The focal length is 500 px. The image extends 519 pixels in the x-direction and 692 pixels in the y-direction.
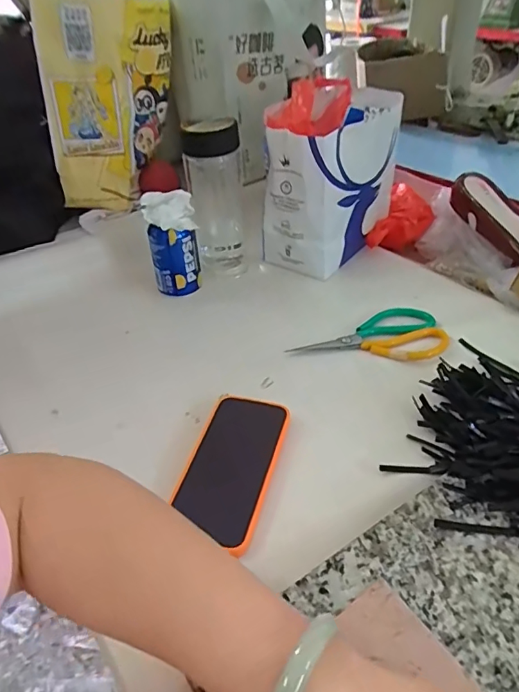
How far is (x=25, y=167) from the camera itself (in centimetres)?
67.8

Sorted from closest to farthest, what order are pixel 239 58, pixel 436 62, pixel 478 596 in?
pixel 478 596, pixel 239 58, pixel 436 62

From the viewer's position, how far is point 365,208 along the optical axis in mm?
746

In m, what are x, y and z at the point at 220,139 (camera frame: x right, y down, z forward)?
(-0.052, -0.274, 0.659)

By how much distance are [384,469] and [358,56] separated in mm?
1071

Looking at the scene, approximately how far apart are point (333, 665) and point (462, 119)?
3.971 feet

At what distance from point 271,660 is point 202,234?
65.6 centimetres

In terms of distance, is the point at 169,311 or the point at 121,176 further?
the point at 121,176

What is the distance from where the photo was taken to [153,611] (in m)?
0.23

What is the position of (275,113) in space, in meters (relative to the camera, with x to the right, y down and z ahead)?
(0.024, -0.356, 0.758)

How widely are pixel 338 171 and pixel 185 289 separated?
0.26 meters

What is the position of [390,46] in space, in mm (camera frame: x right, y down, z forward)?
(315, -720, 1192)

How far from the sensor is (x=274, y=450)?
1.605 feet

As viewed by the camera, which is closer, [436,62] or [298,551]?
[298,551]

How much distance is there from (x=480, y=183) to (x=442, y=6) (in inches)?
24.22

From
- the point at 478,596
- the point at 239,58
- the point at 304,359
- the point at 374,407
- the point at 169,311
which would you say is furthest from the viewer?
the point at 239,58

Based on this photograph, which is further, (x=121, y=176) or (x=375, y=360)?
(x=121, y=176)

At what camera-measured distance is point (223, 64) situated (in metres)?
0.83

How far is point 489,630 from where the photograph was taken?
343 mm

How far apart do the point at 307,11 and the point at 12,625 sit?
1316 millimetres

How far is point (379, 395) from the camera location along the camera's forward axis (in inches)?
21.44

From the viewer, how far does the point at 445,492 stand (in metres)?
0.43

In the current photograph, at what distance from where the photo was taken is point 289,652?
0.709ft
